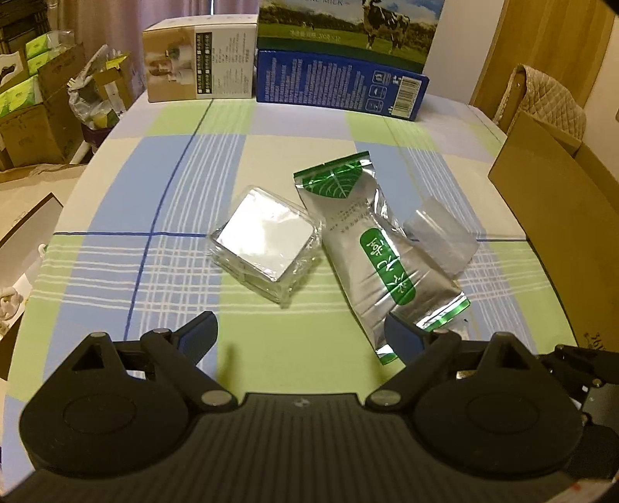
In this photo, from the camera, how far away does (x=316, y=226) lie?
9.04 inches

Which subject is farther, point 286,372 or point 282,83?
point 282,83

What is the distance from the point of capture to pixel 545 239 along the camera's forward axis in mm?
272

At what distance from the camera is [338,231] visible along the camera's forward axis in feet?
0.77

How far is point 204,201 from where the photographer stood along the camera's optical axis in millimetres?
272

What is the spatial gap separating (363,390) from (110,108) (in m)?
1.02

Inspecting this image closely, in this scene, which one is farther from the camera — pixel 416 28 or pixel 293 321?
pixel 416 28

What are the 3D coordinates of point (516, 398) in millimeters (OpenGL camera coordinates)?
(52, -37, -48)

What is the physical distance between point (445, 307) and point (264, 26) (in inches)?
16.30

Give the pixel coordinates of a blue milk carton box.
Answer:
(340, 85)

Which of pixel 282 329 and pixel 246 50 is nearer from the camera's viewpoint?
pixel 282 329

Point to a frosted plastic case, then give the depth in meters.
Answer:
(441, 240), 0.257 meters

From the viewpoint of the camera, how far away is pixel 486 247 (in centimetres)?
28.3

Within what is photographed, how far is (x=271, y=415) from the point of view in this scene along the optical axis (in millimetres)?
54

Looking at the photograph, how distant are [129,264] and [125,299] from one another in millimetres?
35

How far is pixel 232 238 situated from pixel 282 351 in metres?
0.09

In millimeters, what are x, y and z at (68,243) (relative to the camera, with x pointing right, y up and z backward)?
(-232, 2, -217)

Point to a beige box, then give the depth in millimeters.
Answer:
(197, 65), 363 millimeters

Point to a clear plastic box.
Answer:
(267, 242)

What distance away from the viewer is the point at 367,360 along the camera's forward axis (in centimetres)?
19.4

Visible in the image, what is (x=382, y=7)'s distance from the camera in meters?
0.30
